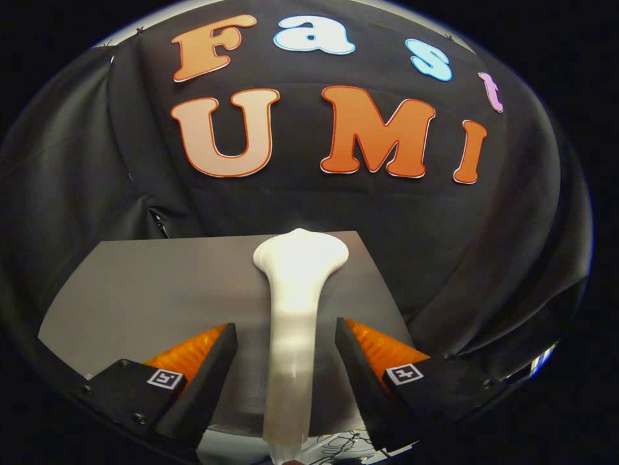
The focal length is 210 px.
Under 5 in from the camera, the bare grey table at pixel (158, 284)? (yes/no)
no

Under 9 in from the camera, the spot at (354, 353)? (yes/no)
yes

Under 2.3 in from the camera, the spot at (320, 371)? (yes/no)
no

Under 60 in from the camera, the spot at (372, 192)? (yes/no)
yes

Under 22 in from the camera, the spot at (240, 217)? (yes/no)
no

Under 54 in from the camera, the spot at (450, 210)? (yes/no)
yes

